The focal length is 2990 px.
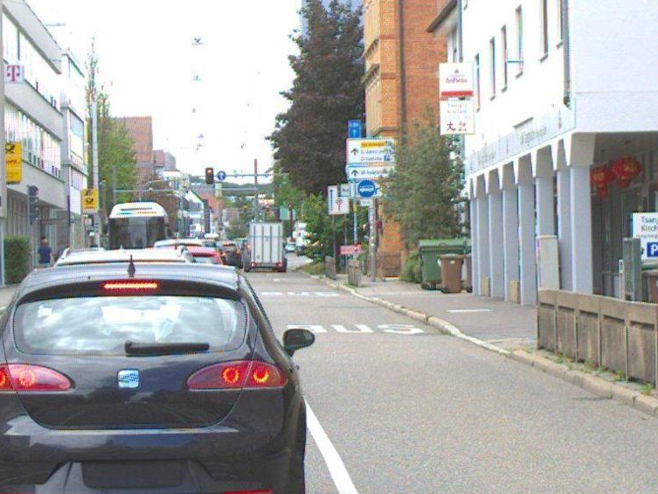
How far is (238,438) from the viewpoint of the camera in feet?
45.7

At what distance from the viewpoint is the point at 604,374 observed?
32.0 meters

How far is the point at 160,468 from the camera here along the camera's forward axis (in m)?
13.9

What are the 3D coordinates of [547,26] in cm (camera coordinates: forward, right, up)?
(6015, 437, 438)

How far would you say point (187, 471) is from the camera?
13855 millimetres

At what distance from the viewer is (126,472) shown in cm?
1388

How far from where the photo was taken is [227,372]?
45.5 ft

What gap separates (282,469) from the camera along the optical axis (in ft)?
45.9

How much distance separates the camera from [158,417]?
13919mm

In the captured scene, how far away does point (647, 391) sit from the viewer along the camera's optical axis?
28.5 meters

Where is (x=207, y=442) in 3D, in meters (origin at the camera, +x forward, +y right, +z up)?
(13.85, -0.56, -0.90)

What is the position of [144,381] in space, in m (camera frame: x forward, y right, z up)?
(13.94, -0.86, -0.62)
